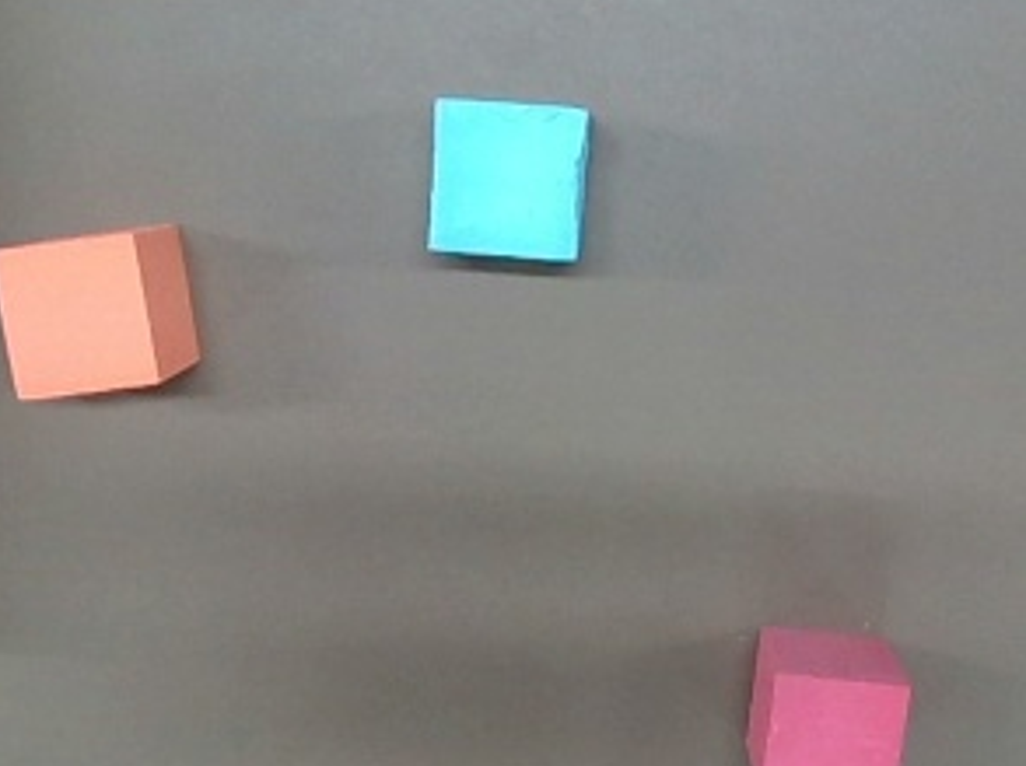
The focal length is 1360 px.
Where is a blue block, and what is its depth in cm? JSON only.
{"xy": [502, 159], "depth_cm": 52.9}
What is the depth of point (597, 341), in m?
0.607
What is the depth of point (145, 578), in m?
0.629
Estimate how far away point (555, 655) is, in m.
0.636
